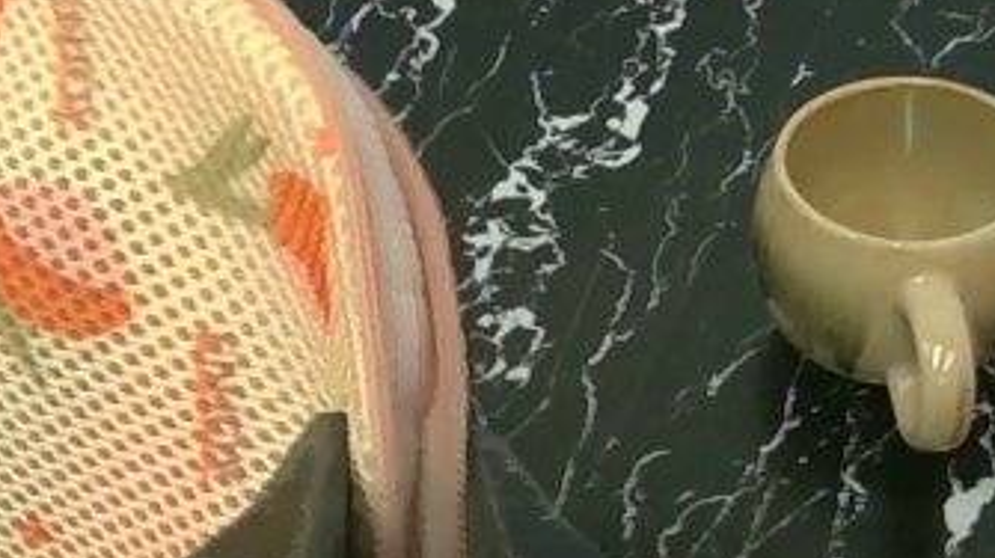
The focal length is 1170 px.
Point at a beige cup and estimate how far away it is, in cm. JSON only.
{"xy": [907, 188], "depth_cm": 43.1}
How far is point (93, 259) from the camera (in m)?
0.16
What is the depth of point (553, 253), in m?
0.52
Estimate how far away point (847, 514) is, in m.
0.41
